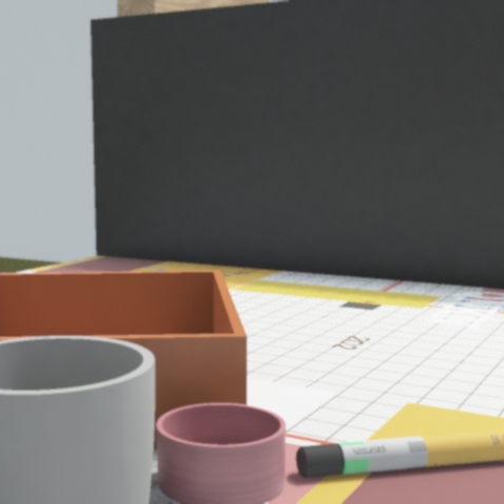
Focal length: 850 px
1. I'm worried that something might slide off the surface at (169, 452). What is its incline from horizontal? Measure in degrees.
Approx. 89°
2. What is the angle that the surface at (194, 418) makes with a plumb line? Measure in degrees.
Approx. 0°
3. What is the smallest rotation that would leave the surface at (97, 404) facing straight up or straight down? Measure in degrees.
Approx. 90°
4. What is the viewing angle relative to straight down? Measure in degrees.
Approx. 82°
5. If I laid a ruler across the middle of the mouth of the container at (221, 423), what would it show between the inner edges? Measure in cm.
Approx. 4 cm
